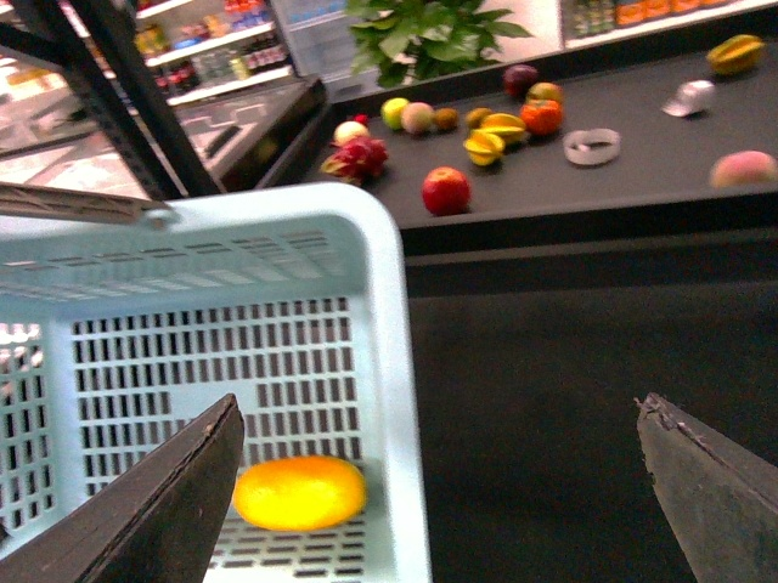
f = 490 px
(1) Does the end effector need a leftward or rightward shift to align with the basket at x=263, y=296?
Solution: left
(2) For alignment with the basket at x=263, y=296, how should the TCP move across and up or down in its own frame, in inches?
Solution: left by 4.9, down by 5.9
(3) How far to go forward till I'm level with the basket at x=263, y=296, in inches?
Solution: 12.0
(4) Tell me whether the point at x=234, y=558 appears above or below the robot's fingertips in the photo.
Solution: below
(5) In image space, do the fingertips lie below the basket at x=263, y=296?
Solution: yes
